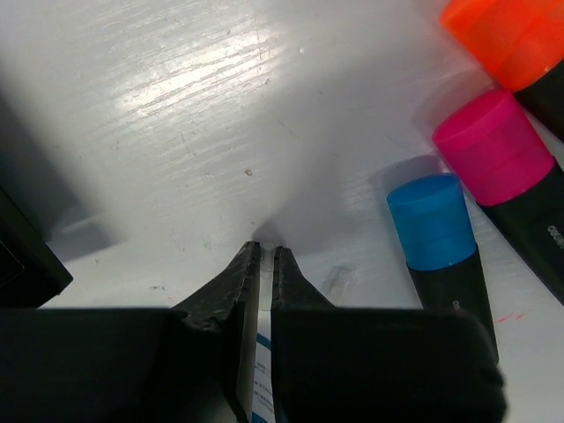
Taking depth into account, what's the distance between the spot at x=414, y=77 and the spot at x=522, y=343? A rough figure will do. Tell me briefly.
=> 14 centimeters or so.
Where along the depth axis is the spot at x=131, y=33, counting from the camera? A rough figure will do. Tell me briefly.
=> 12 centimeters, roughly.
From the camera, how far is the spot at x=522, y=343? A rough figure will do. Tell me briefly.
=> 17 centimeters, roughly.
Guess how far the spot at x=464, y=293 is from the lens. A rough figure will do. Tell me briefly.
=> Maybe 14 centimeters.
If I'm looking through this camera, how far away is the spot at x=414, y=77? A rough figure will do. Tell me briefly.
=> Looks like 12 centimeters.
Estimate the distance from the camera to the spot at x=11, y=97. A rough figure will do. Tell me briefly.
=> Estimated at 13 centimeters.
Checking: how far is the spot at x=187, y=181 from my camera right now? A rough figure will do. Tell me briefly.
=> Depth: 14 centimeters.
